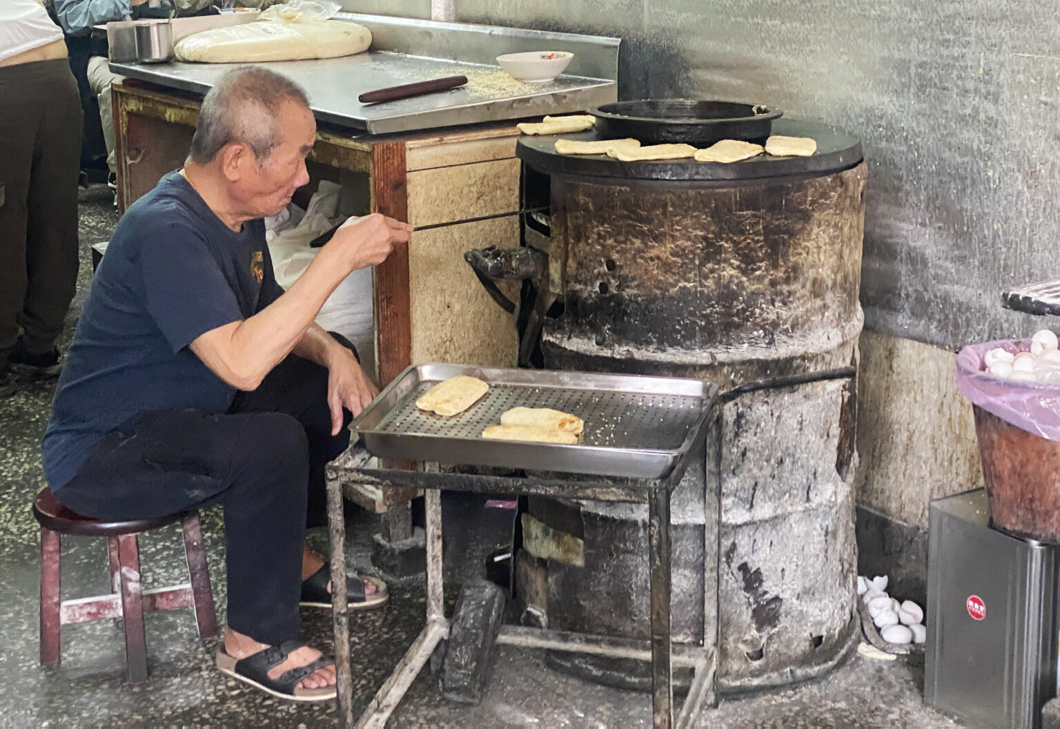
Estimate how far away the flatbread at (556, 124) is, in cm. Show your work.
Endpoints: (517, 127), (594, 122)
True span ≈ 19.4 cm
Span in pixels = √((594 - 517)² + (127 - 122)²) = 77 px
Focal length ≈ 1180 px
Depth = focal length · true span / span in pixels = 1180 · 19.4 / 77 = 297.3 cm
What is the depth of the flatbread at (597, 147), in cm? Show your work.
Endpoints: (554, 147), (640, 146)
True span ≈ 18.7 cm
Span in pixels = √((640 - 554)² + (147 - 146)²) = 86 px
Depth = focal length · true span / span in pixels = 1180 · 18.7 / 86 = 256.6 cm
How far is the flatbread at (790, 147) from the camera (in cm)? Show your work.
Endpoints: (764, 145), (817, 145)
True span ≈ 11.1 cm
Span in pixels = 817 - 764 = 53 px
Depth = focal length · true span / span in pixels = 1180 · 11.1 / 53 = 247.1 cm
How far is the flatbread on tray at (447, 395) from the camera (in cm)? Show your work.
Endpoints: (416, 405), (488, 385)
True span ≈ 15.4 cm
Span in pixels = √((488 - 416)² + (405 - 385)²) = 75 px
Depth = focal length · true span / span in pixels = 1180 · 15.4 / 75 = 242.3 cm
